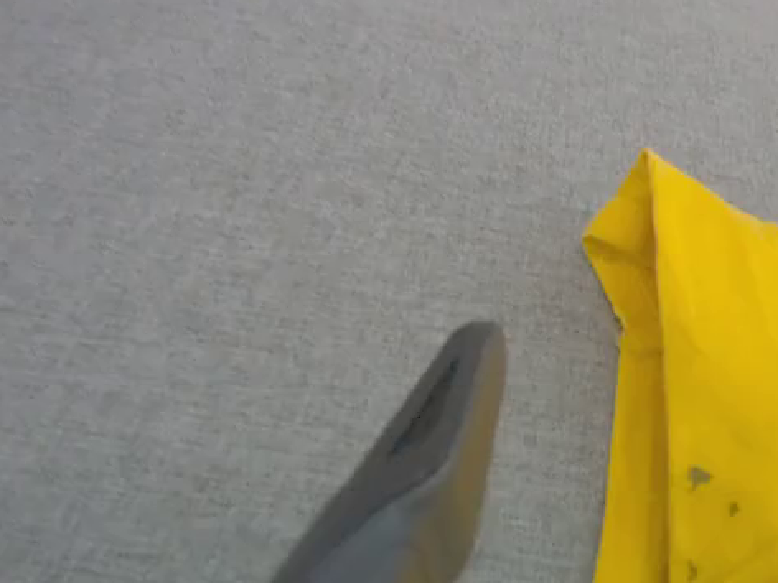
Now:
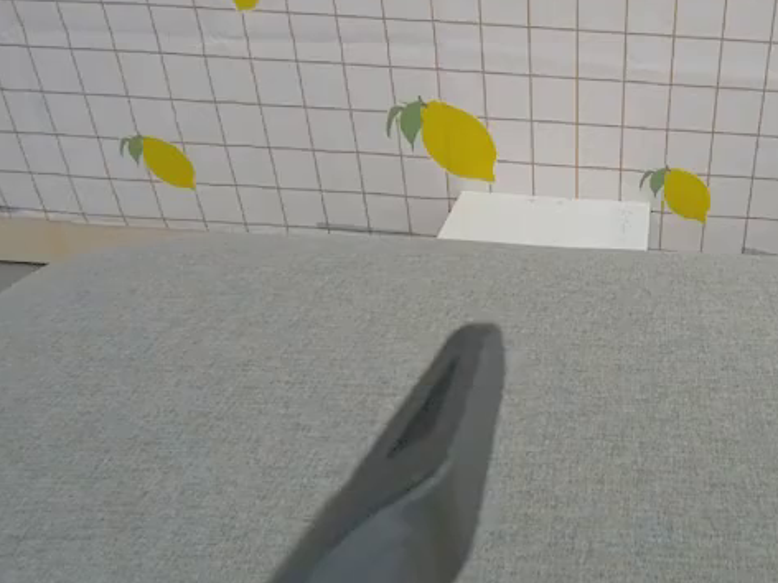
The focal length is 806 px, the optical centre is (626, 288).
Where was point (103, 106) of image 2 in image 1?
out of view
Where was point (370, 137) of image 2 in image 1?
out of view
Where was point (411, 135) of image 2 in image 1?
out of view
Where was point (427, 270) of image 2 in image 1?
out of view
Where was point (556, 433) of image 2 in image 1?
[550, 96]
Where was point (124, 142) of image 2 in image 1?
out of view
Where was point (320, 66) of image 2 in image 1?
out of view
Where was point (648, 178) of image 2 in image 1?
out of view
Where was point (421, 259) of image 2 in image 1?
out of view
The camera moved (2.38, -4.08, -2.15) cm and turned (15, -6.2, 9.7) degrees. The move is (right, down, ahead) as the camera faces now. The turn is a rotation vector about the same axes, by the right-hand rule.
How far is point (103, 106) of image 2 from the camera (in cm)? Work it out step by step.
Match in image 1: out of view, so can't triangulate
Depth by eye ~ 88.6 cm
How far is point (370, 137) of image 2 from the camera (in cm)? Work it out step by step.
Match in image 1: out of view, so can't triangulate
Depth by eye ~ 89.1 cm
